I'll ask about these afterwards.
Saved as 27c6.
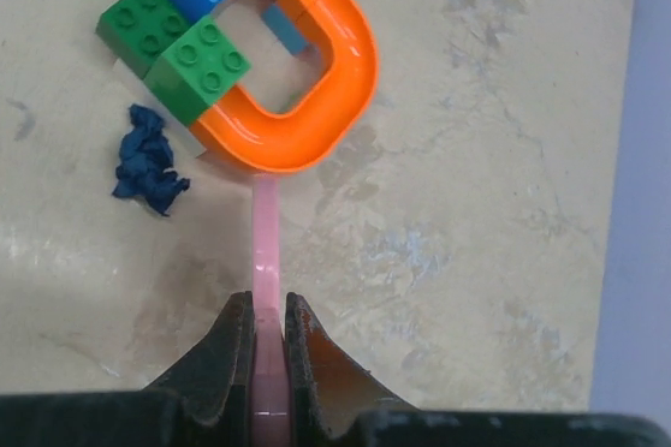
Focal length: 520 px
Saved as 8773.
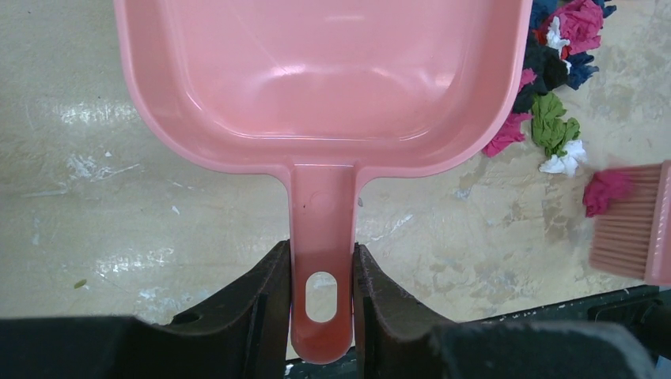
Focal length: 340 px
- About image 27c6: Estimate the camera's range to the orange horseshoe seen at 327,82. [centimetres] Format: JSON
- {"value_cm": 29.5}
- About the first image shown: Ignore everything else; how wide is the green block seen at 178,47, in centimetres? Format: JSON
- {"value_cm": 3.1}
